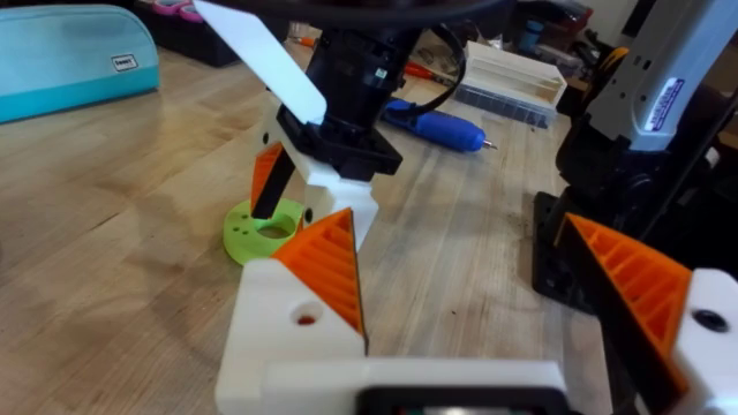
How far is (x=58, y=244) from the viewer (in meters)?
0.332

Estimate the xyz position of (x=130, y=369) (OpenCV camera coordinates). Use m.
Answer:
(-0.151, 0.102, 0.270)

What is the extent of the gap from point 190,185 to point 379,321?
0.780 feet

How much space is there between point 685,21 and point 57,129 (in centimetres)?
58.2

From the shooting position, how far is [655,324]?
0.114 meters

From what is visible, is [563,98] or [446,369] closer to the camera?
[446,369]

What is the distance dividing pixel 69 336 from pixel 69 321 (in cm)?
1.2

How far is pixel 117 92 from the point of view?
516 mm

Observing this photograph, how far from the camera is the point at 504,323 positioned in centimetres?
37.7

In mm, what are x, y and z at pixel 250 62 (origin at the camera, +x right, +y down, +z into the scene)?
(-58, -76, 214)

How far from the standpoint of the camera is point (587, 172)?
15.34 inches

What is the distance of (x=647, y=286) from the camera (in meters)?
0.126

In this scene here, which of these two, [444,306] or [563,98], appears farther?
[563,98]

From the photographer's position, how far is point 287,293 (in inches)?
4.63

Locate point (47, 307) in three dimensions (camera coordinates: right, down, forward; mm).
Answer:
(-220, 66, 290)

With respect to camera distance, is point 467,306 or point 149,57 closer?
point 467,306

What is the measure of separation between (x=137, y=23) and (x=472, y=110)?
554mm

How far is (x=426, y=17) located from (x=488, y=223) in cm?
37.2

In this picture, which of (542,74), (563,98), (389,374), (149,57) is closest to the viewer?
(389,374)

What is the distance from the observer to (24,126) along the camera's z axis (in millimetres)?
442

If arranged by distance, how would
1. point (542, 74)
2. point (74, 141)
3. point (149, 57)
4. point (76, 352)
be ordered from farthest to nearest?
1. point (542, 74)
2. point (149, 57)
3. point (74, 141)
4. point (76, 352)

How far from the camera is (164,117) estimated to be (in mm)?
519

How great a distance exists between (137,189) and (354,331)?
14.62 inches
